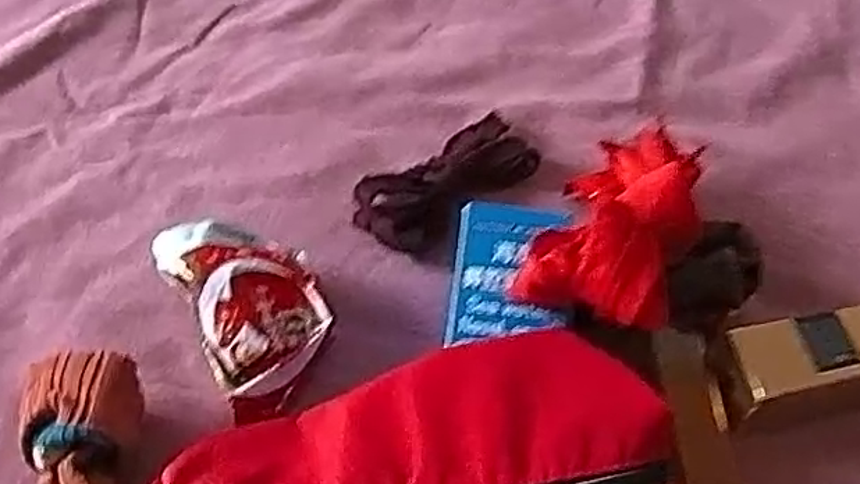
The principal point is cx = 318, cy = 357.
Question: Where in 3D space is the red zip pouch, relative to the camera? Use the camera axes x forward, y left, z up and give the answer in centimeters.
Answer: [28.0, -5.7, -3.7]

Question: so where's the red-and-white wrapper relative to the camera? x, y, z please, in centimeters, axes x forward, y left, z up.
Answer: [35.6, 2.2, 1.9]

